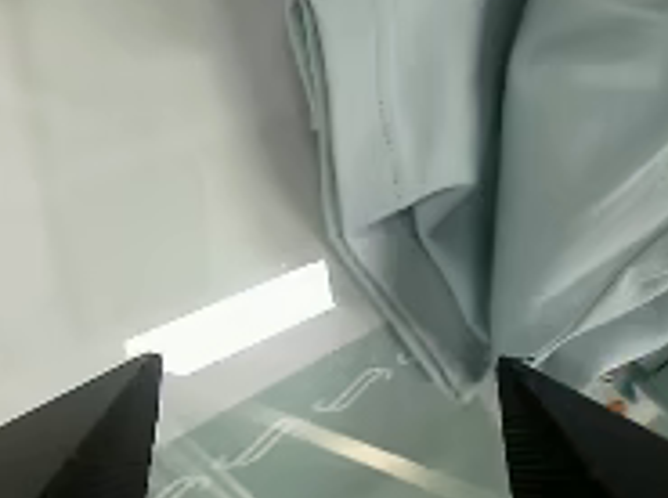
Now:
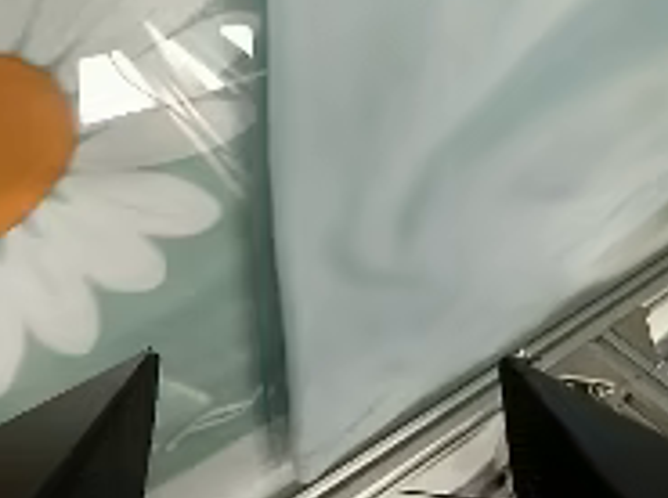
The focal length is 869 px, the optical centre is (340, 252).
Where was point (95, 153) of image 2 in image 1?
out of view
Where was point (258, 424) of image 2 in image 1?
out of view
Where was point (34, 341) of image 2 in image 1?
out of view
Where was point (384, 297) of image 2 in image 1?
out of view
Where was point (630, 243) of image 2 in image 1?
out of view
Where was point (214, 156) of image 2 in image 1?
out of view
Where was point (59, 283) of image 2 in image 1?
out of view
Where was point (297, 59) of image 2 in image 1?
out of view
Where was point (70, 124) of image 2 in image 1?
out of view
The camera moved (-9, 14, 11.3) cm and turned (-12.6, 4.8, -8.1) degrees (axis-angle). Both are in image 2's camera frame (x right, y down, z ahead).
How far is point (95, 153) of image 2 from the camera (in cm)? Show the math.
In image 1: out of view, so can't triangulate
Estimated depth ≈ 16.7 cm
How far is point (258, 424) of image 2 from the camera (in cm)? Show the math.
In image 1: out of view, so can't triangulate
Estimated depth ≈ 27.5 cm
